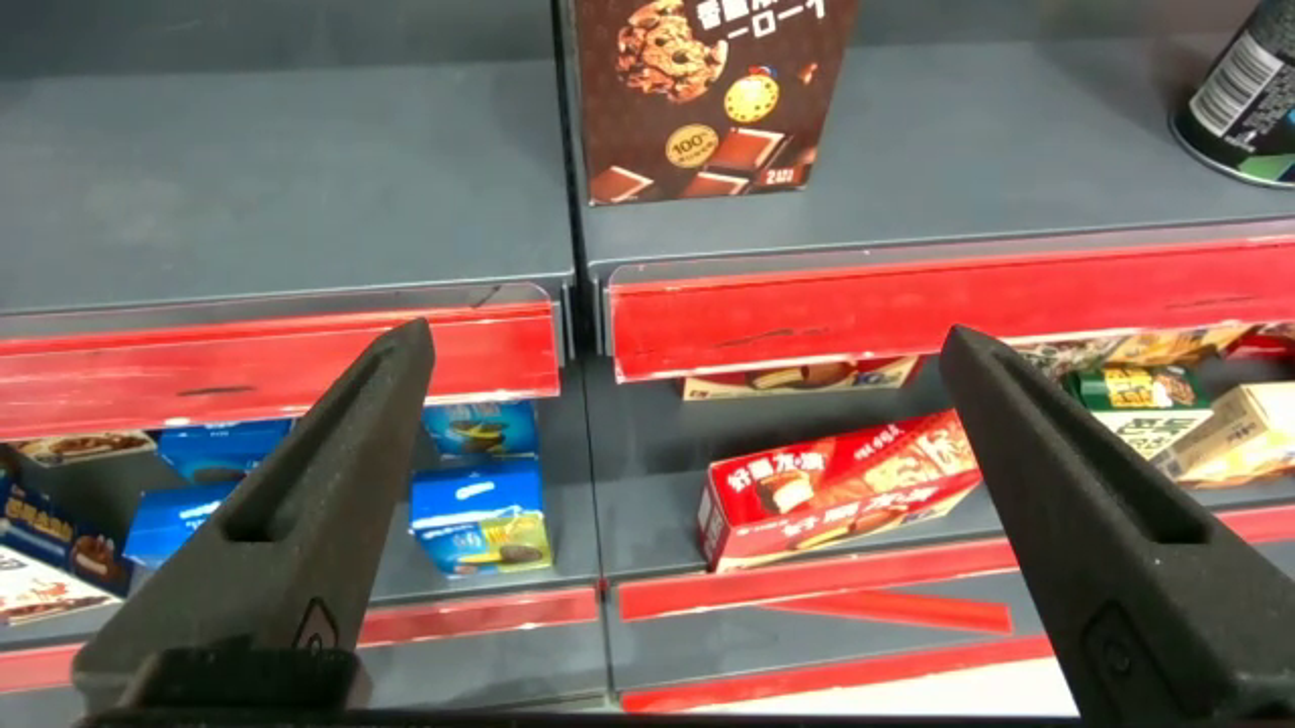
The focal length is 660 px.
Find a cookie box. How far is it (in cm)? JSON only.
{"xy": [474, 504], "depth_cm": 51.5}
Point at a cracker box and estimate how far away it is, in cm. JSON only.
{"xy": [812, 494], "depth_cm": 55.1}
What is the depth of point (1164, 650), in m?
0.070
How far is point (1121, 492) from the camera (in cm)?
8.5
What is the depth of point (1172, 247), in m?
0.286
